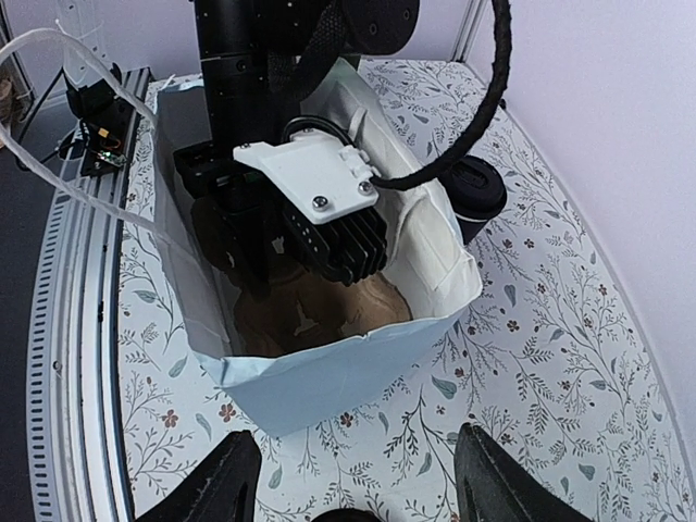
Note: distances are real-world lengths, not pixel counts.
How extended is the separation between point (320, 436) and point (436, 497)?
0.138 metres

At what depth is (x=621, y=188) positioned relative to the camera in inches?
18.88

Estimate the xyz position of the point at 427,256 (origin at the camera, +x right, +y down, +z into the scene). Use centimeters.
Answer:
(4.0, -0.1, 18.9)

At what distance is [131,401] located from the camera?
0.330m

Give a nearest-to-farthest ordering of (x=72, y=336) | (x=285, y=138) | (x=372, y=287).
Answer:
(x=285, y=138) < (x=372, y=287) < (x=72, y=336)

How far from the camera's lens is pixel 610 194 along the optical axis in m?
0.504

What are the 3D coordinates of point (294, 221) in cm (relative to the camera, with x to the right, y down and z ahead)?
(-2.7, -1.8, 17.5)

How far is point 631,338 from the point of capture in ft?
1.447

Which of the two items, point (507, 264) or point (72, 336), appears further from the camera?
point (507, 264)

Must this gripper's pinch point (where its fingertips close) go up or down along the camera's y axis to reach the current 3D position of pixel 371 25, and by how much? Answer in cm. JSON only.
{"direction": "up", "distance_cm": 14.2}

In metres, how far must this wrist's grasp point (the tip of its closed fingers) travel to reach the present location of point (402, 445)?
0.295

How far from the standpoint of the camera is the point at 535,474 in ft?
1.103

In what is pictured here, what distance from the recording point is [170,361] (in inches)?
14.18

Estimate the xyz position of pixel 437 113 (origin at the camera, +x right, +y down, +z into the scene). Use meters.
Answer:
(0.163, -0.268, 0.639)

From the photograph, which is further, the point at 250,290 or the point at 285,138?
the point at 250,290

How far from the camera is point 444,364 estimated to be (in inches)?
15.67

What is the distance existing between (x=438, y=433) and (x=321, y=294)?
0.699ft

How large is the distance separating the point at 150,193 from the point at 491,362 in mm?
504

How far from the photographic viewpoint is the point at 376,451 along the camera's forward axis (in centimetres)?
34.1

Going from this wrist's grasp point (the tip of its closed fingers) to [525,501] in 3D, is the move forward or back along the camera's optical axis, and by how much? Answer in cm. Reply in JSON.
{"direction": "back", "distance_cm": 3.8}

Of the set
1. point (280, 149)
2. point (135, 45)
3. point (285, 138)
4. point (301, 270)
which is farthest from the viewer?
point (135, 45)

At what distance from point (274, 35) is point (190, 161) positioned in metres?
0.095

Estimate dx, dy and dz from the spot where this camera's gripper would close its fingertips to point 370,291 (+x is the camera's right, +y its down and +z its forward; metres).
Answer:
(0.012, -0.030, 0.152)

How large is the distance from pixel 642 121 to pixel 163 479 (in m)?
0.770

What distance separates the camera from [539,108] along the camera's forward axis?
618 mm

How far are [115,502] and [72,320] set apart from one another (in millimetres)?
221

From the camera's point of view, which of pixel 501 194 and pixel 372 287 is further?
pixel 501 194
